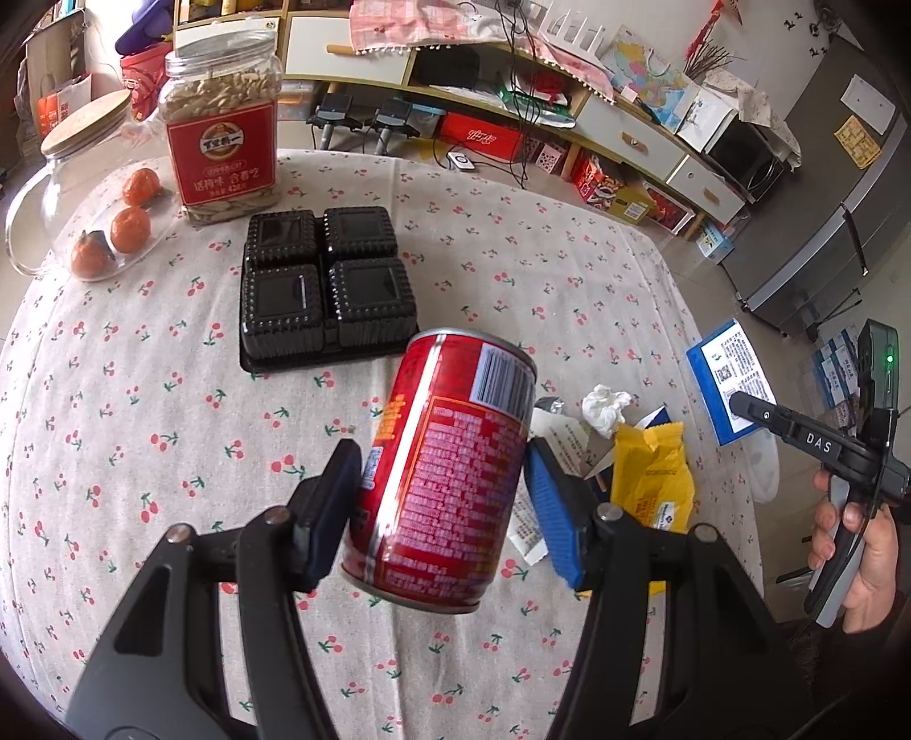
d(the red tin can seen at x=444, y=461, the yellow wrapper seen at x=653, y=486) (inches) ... 6.2
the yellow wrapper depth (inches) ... 6.7
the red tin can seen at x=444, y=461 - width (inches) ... 1.7
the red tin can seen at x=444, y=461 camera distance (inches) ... 3.5
